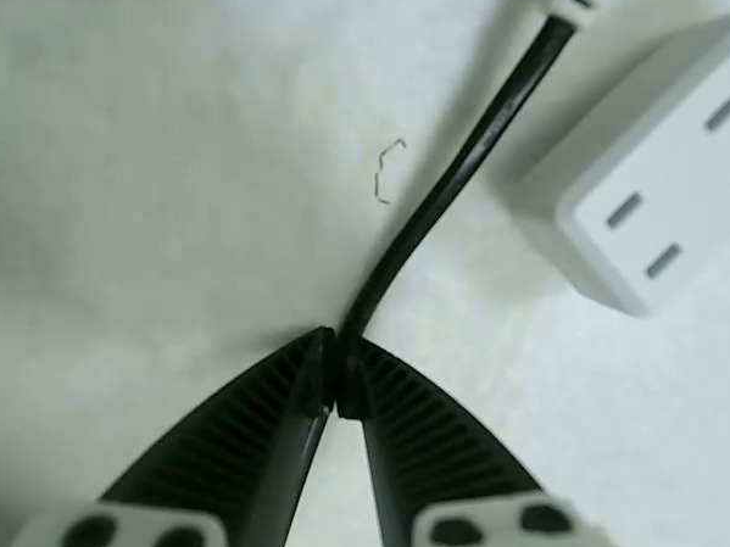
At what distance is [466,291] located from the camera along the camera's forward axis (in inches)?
4.69

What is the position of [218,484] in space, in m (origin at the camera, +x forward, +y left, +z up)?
(0.083, 0.022, -0.032)

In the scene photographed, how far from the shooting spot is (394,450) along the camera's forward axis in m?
0.091

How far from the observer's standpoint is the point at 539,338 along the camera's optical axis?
124 millimetres

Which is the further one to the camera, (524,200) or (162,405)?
(162,405)

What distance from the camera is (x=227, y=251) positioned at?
114 millimetres

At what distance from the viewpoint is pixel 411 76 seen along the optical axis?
0.103 m

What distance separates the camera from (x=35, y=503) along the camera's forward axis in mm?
134

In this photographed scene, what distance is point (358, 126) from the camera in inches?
4.17

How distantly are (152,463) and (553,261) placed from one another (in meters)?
0.078

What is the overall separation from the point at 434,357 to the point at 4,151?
3.78 inches

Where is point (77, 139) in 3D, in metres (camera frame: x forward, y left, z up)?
(0.105, 0.054, 0.025)

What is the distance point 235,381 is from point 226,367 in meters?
0.021

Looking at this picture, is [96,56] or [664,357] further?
[664,357]

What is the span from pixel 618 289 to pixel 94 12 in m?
0.101

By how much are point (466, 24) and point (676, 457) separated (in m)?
0.116

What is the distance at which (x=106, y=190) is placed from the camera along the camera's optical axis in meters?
0.108

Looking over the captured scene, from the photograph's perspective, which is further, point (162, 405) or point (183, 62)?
point (162, 405)

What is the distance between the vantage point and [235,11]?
0.098 m

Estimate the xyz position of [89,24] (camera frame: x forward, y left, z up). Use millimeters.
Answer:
(98, 48, 44)
